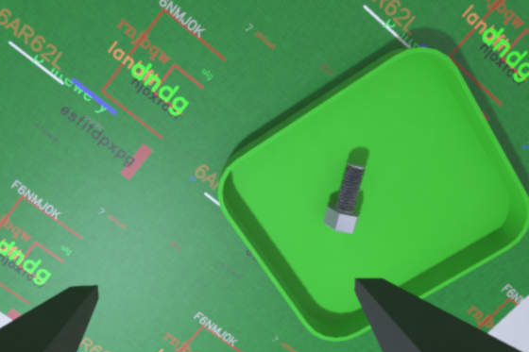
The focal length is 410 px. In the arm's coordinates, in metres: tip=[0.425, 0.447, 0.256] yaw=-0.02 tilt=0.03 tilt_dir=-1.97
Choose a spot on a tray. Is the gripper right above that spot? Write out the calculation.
Tray: at (407, 194)
Spot straight below the gripper: (225, 114)
Error right in the image ≈ 0.192 m
Error up in the image ≈ -0.090 m
Image right, in the arm's axes = (cos(yaw), sin(yaw)) = (cos(-0.02), sin(-0.02)) = (1.000, -0.020)
Image up, in the arm's axes = (-sin(yaw), cos(yaw)) = (0.020, 1.000)
Move = error right · image right + error up · image up = 0.192 · (1.000, -0.020) + (-0.090) · (0.020, 1.000) = (0.190, -0.094) m
Goal = tip + move = (0.425, 0.447) + (0.190, -0.094) = (0.615, 0.353) m
Distance to move = √(0.190² + (-0.094)²) = 0.212 m
Lined up (within 0.02 m)? 0.212 ≥ 0.02, so no
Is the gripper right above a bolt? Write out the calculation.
Bolt: at (347, 198)
Spot straight below the gripper: (225, 114)
Error right in the image ≈ 0.121 m
Error up in the image ≈ -0.086 m
Image right, in the arm's axes = (cos(yaw), sin(yaw)) = (cos(-0.02), sin(-0.02)) = (1.000, -0.020)
Image up, in the arm's axes = (-sin(yaw), cos(yaw)) = (0.020, 1.000)
Move = error right · image right + error up · image up = 0.121 · (1.000, -0.020) + (-0.086) · (0.020, 1.000) = (0.119, -0.088) m
Goal = tip + move = (0.425, 0.447) + (0.119, -0.088) = (0.544, 0.359) m
Distance to move = √(0.119² + (-0.088)²) = 0.148 m
Lined up (within 0.02 m)? 0.148 ≥ 0.02, so no
